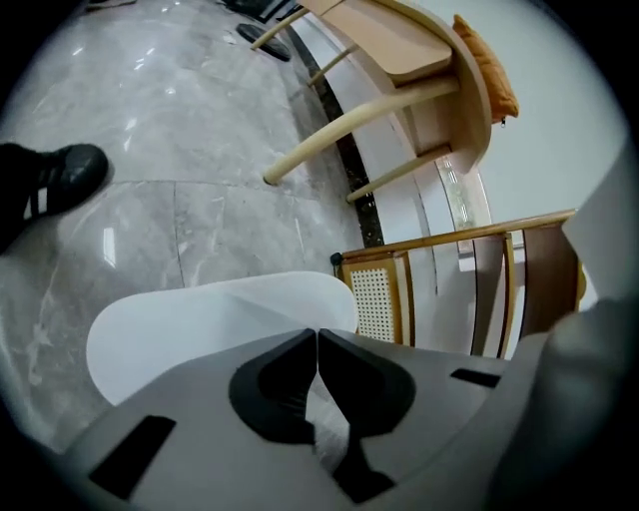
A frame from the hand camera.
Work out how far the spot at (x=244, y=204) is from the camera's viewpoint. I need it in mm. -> It's 283 millimeters away.
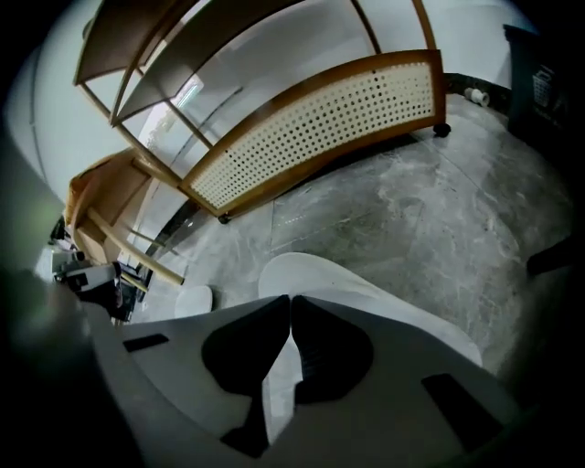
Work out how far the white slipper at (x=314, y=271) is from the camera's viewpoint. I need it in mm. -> It's 192 millimeters away.
